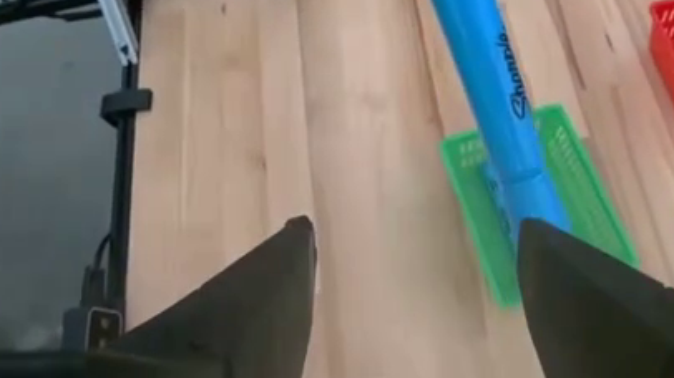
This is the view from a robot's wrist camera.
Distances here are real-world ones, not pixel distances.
What distance is there between the point at x=606, y=20 and the point at x=379, y=269?
=> 0.349m
What distance is there between the point at x=286, y=236 and the point at x=80, y=153?
=> 1.797m
What distance is there between the point at x=342, y=307 and the point at x=563, y=292?
=> 0.419m
Where along the depth axis is the point at x=239, y=178, counting from the camera?
=> 0.559m
What depth would a depth sensor at the camera report for the point at x=342, y=307?
=> 0.492m
Report the depth value at the point at x=606, y=20.
=> 0.532m
